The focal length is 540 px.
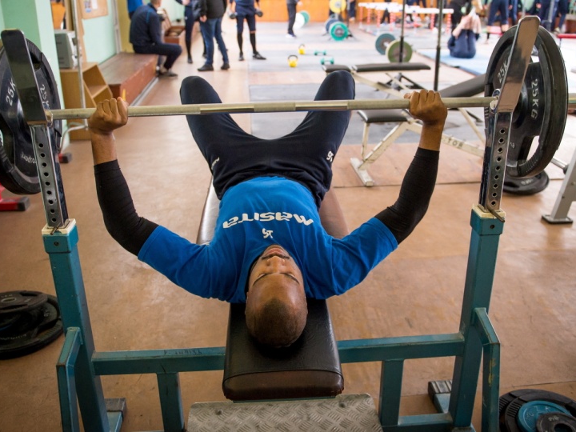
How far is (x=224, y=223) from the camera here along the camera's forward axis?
1.55 m

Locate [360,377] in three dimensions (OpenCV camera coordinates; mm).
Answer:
(246, 547, 1831)

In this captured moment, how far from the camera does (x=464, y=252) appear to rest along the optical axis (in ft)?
8.52

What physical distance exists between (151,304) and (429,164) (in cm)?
132

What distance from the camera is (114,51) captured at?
7088mm

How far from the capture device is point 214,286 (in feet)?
4.74

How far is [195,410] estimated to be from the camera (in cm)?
162

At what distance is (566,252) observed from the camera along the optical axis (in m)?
2.60

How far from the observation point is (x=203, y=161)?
390 cm

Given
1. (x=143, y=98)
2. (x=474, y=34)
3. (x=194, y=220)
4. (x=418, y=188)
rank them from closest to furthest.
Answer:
1. (x=418, y=188)
2. (x=194, y=220)
3. (x=143, y=98)
4. (x=474, y=34)

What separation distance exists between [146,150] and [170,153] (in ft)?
0.70

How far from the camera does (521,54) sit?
121cm

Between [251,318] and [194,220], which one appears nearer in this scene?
[251,318]

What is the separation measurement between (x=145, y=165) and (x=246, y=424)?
258 centimetres

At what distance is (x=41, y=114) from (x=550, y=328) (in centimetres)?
188

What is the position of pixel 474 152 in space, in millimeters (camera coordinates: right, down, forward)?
(1155, -395, 3355)

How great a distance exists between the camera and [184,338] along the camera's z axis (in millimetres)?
1993

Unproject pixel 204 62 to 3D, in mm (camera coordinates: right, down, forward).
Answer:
(-1279, -2354, 8225)

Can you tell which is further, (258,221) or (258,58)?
(258,58)

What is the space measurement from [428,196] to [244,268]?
53 centimetres

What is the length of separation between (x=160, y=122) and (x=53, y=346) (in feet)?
10.9

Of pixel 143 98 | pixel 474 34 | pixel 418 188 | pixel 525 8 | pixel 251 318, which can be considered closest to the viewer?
pixel 251 318

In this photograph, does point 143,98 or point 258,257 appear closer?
point 258,257
